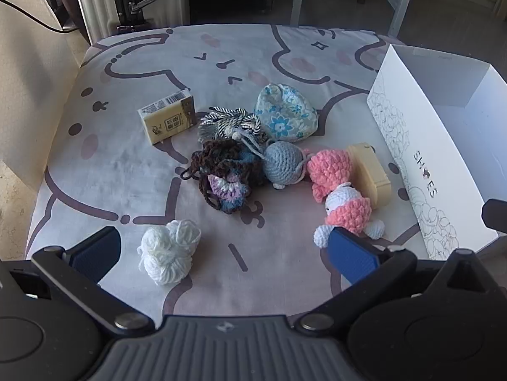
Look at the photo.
Query: When handing tools across in bottom-to-top image order, which of the blue floral pouch or the white yarn ball at column 167, row 249 passes over last?
Result: the blue floral pouch
Query: Reading the photo row by row from the top, which of the blue floral pouch or the white yarn ball at column 167, row 249 would you reach first?
Result: the blue floral pouch
Query: Swiping on a touchscreen showing this image from the white yarn ball at column 167, row 249 straight over to the blue floral pouch, would the swipe go left or right?
Result: right
Query: To get the yellow carton at column 167, row 118 more centred, should the arm rotate the camera a bit right?
Result: no
Query: Which of the white yarn ball at column 167, row 249 or the blue floral pouch could be slid right, as the camera sees it, without getting any closer to the other?
Result: the blue floral pouch
